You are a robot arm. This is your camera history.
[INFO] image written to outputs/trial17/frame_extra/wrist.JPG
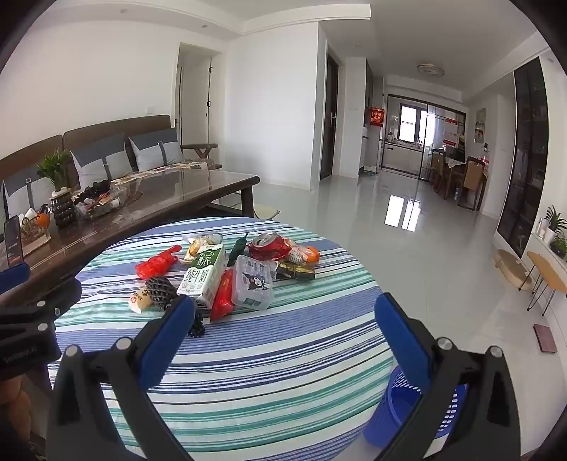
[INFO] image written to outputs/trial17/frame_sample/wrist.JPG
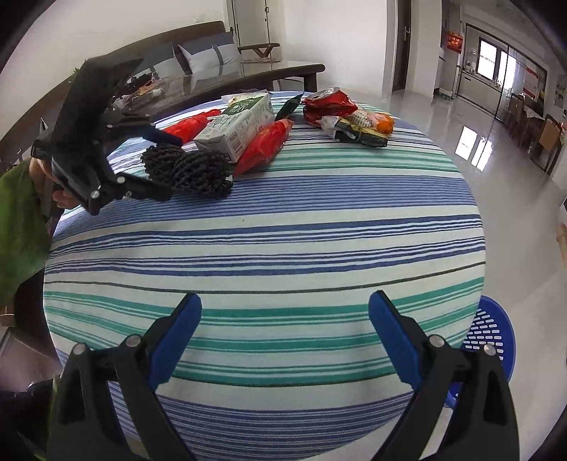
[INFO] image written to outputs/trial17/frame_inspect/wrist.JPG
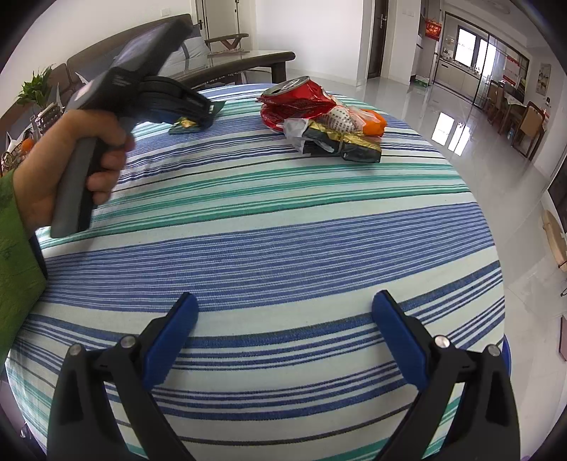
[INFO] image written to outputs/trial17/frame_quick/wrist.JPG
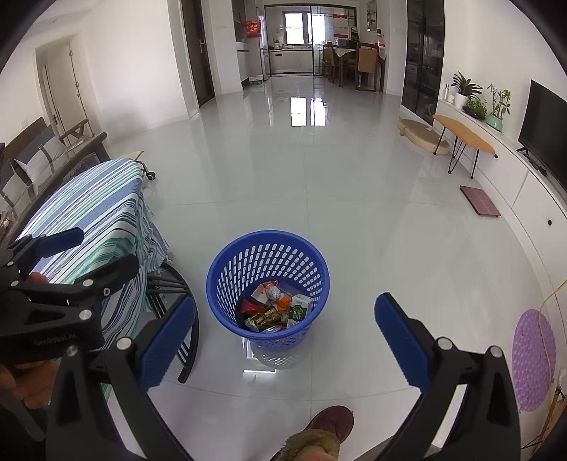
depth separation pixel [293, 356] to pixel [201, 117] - 159 centimeters
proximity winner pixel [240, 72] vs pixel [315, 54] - pixel [240, 72]
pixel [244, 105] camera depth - 233 centimeters
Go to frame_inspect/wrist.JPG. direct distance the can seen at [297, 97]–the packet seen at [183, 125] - 16 centimeters
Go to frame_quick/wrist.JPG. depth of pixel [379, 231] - 83 centimeters
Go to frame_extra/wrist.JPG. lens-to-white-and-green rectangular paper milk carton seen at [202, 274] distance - 32 centimeters
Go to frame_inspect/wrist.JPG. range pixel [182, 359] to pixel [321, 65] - 271 centimeters
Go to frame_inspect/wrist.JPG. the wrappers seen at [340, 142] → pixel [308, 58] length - 261 centimeters
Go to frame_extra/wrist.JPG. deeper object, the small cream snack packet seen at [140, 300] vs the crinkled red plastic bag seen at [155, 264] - the crinkled red plastic bag
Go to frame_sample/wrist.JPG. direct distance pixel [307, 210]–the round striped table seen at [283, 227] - 3 centimeters
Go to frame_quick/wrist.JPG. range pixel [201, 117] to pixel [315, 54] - 376 centimeters
